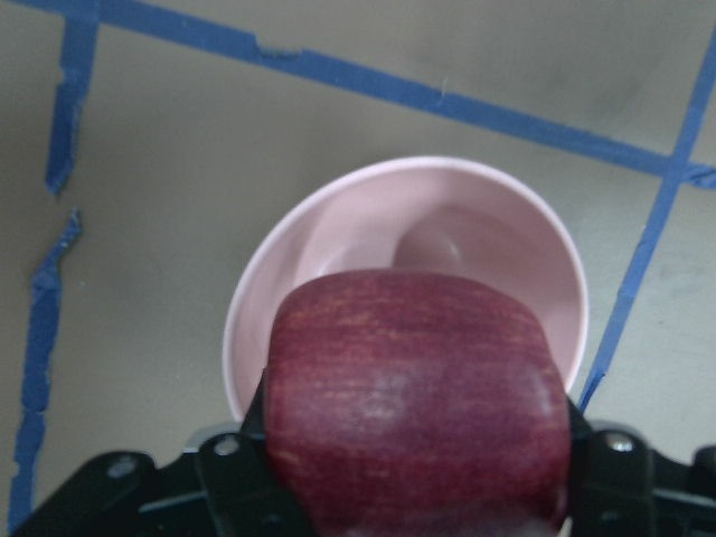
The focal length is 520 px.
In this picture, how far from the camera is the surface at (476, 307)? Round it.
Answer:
approximately 12 cm
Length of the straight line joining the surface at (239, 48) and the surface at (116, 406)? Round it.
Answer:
approximately 14 cm
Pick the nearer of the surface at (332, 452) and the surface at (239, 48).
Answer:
the surface at (332, 452)
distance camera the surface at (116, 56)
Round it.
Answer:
approximately 17 cm
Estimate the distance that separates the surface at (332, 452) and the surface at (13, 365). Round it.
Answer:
approximately 15 cm
